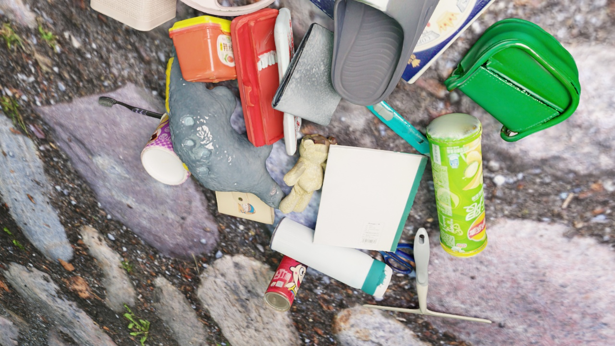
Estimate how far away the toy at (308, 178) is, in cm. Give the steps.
Opposite edges: (316, 134), (288, 213)
Actual size parallel to the image plane ≈ 13.7 cm
Size in pixels = sqrt((316 - 288)^2 + (213 - 134)^2) = 84 px
Focal length ≈ 440 px
Distance = focal length * actual size / size in pixels = 440 * 13.7 / 84 = 71.8 cm
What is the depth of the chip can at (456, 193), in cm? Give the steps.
Opposite edges: (453, 113), (460, 256)
Actual size parallel to the image plane ≈ 20.7 cm
Size in pixels = sqrt((460 - 453)^2 + (256 - 113)^2) = 143 px
Distance = focal length * actual size / size in pixels = 440 * 20.7 / 143 = 63.7 cm
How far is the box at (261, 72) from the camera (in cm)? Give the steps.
Opposite edges: (275, 9), (288, 155)
Actual size parallel to the image plane ≈ 20.6 cm
Size in pixels = sqrt((288 - 275)^2 + (155 - 9)^2) = 147 px
Distance = focal length * actual size / size in pixels = 440 * 20.6 / 147 = 61.7 cm
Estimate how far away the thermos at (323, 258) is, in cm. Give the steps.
Opposite edges: (274, 230), (389, 283)
Actual size parallel to the image plane ≈ 23.3 cm
Size in pixels = sqrt((389 - 274)^2 + (283 - 230)^2) = 127 px
Distance = focal length * actual size / size in pixels = 440 * 23.3 / 127 = 80.7 cm
